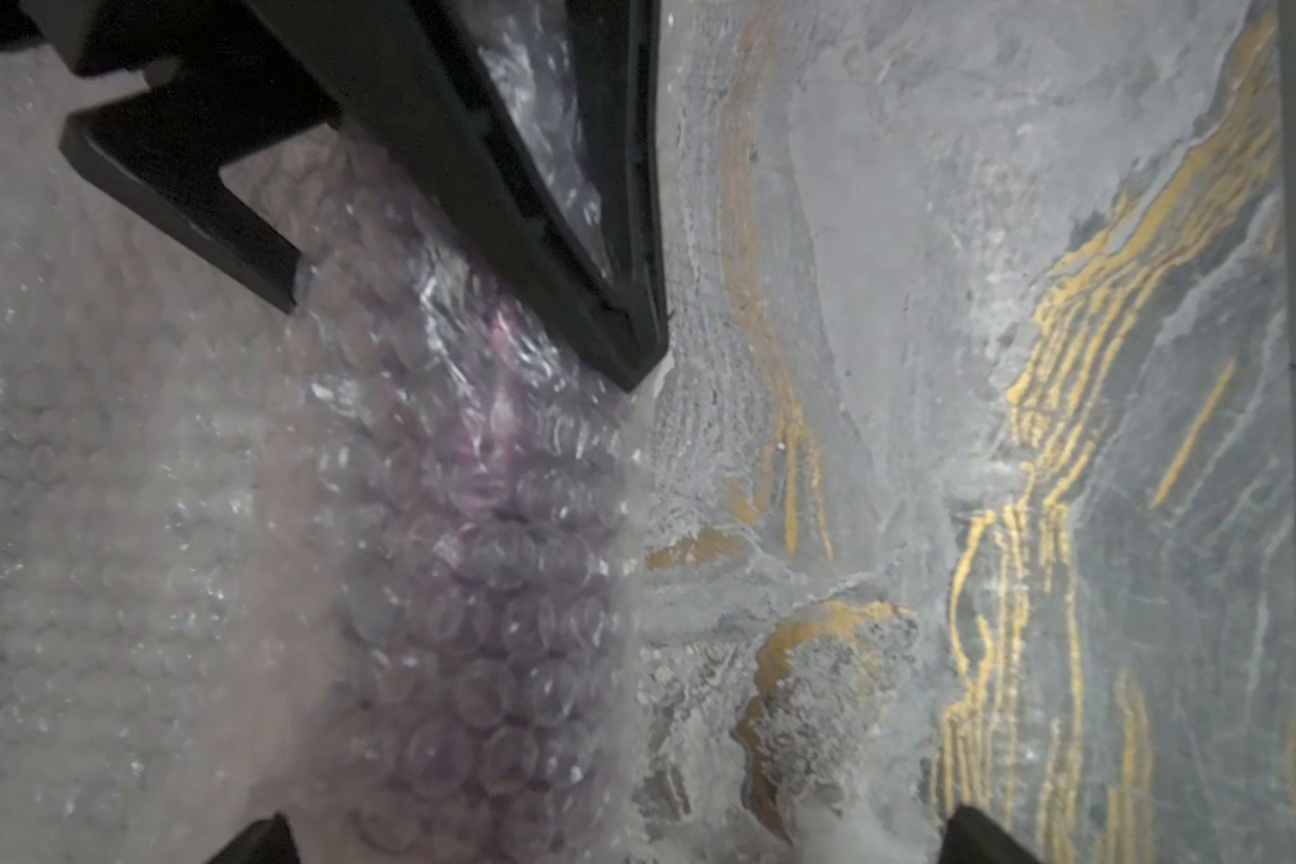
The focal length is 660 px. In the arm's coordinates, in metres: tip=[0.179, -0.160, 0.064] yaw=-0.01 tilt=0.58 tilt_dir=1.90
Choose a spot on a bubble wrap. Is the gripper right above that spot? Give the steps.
Bubble wrap: at (222, 614)
Where the gripper would land: (665, 728)
Offset right in the picture ≈ -0.113 m
Offset up in the picture ≈ 0.021 m
Picture right, in the arm's axes = (cos(yaw), sin(yaw)) = (cos(-0.01), sin(-0.01)) = (1.000, -0.010)
Picture up, in the arm's axes = (-sin(yaw), cos(yaw)) = (0.010, 1.000)
Move = offset right * picture right + offset up * picture up = -0.113 * (1.000, -0.010) + 0.021 * (0.010, 1.000) = (-0.113, 0.022) m
Target = tip + move = (0.179, -0.160) + (-0.113, 0.022) = (0.066, -0.138) m
Distance to move = sqrt((-0.113)^2 + 0.022^2) = 0.115 m
Lined up (within 0.02 m)? 0.115 >= 0.02, so no
